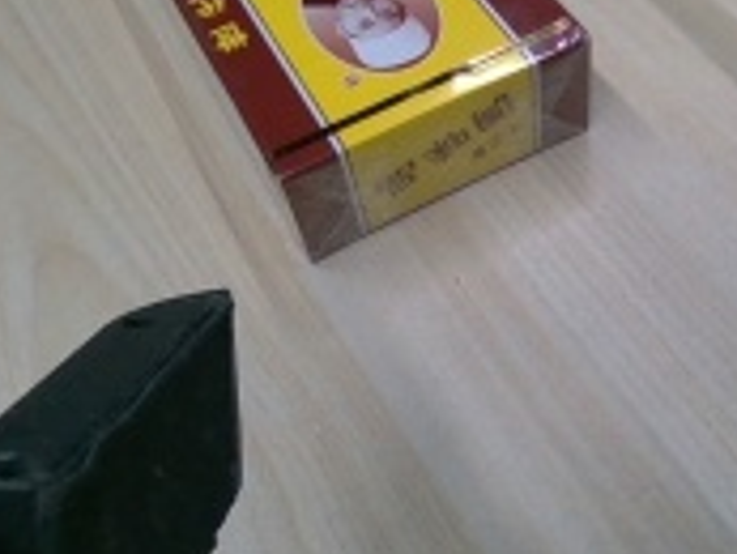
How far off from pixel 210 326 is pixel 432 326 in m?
0.073

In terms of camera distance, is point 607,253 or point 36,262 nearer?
point 607,253

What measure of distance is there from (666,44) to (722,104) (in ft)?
0.063

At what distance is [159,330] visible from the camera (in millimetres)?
89

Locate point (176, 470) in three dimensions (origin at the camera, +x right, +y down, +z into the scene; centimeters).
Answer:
(-1.6, 1.7, 8.2)

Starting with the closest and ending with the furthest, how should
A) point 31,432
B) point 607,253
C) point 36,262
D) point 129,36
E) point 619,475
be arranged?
point 31,432, point 619,475, point 607,253, point 36,262, point 129,36

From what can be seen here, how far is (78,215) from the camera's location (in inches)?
7.31

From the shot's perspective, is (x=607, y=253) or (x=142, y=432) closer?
(x=142, y=432)

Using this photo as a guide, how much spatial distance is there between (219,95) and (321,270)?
0.051 metres

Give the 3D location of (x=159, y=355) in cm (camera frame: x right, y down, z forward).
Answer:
(-1.8, 0.7, 8.3)

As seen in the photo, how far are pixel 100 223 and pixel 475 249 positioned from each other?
72 millimetres

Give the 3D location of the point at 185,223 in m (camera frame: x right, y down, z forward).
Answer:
(-0.033, -0.010, 0.180)

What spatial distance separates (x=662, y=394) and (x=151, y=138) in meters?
0.113

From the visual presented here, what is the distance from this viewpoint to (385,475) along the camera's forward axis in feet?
0.477

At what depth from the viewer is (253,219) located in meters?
0.177

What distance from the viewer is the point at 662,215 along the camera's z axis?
0.527 ft

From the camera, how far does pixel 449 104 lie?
0.502 feet

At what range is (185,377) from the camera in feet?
0.275

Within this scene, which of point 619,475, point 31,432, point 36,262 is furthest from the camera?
point 36,262

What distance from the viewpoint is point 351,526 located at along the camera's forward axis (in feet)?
0.466

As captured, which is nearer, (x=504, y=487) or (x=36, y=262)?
(x=504, y=487)

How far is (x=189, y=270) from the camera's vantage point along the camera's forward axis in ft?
0.570
